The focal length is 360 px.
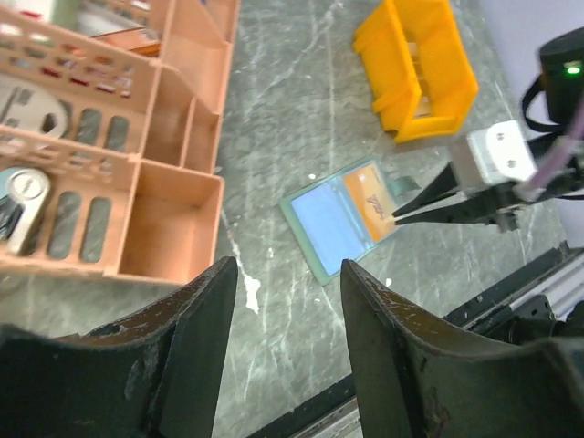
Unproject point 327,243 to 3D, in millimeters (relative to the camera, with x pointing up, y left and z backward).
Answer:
(-25, -41, -403)

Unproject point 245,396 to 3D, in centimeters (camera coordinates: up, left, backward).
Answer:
(-16.7, 4.4, -33.8)

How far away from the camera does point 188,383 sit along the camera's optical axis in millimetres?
90

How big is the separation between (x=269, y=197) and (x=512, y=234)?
0.420 meters

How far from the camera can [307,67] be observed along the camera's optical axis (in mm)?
449

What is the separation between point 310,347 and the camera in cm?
37.7

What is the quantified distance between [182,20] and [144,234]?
200 millimetres

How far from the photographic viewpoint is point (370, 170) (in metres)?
0.443

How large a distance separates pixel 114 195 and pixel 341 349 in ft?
0.917

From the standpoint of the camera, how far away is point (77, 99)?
1.041ft

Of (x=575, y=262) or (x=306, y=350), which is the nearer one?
(x=306, y=350)

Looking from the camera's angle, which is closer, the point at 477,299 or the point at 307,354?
the point at 307,354

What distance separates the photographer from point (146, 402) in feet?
0.220

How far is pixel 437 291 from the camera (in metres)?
0.472

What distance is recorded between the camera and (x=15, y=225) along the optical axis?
26.2cm

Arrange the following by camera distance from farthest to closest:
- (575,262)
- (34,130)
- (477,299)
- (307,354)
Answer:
(575,262), (477,299), (307,354), (34,130)

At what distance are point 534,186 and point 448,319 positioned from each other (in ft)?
0.940

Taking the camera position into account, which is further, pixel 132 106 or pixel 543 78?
pixel 132 106

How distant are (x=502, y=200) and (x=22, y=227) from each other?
1.134 ft

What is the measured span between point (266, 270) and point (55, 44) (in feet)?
0.855

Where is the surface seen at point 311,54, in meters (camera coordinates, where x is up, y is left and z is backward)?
(0.214, -0.026, -0.456)

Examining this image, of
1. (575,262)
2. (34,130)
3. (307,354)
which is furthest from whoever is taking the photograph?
(575,262)

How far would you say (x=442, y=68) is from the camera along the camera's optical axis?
0.497 m
